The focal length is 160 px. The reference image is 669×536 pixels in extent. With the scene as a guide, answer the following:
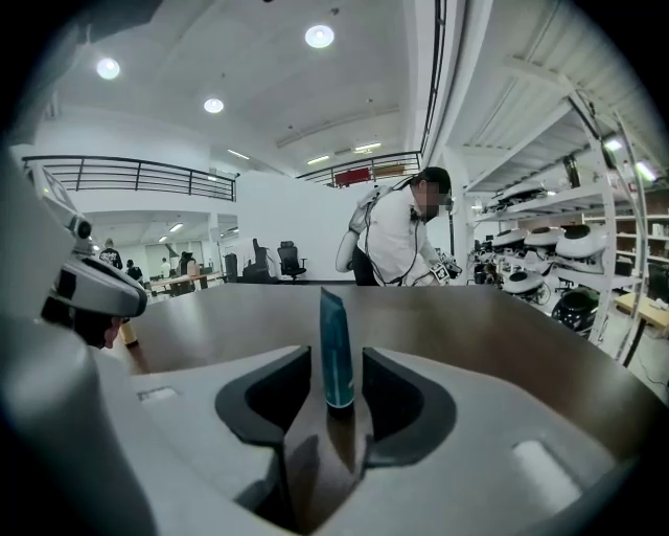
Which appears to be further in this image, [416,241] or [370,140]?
[370,140]

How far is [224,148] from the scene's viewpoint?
4.094 meters

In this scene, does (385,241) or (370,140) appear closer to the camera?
(385,241)

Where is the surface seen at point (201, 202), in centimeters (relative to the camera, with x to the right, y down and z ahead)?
(-364.7, -186.6, 327.9)

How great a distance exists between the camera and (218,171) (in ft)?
16.215

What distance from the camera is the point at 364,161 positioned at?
4.387 m

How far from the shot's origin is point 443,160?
2130 mm

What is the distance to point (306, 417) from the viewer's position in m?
0.106

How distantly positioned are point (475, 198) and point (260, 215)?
464.3cm

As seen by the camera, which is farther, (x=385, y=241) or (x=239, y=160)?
(x=239, y=160)

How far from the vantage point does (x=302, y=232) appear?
3.719 metres

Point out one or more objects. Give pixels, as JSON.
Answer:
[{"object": "railed mezzanine", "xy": [125, 172]}]

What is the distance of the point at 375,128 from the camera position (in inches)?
198.61

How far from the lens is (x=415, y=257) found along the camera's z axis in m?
0.734

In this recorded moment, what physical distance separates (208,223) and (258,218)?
1506 millimetres

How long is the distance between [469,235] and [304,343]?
2.508 meters

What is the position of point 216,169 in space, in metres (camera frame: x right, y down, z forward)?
(-4.806, -4.122, 4.770)

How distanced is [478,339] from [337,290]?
387 millimetres
